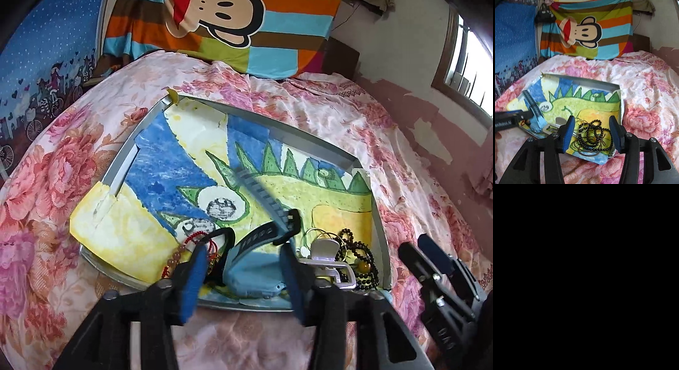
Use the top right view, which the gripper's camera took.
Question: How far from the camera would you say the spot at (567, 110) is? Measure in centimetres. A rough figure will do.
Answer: 26 cm

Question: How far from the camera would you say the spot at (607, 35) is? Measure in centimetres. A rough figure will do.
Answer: 110 cm

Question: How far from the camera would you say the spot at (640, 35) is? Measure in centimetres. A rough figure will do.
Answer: 116 cm

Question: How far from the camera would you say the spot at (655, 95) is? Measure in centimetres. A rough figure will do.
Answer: 32 cm

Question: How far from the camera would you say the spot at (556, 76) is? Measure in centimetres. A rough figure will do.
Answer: 37 cm

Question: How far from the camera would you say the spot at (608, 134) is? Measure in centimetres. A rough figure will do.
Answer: 19 cm

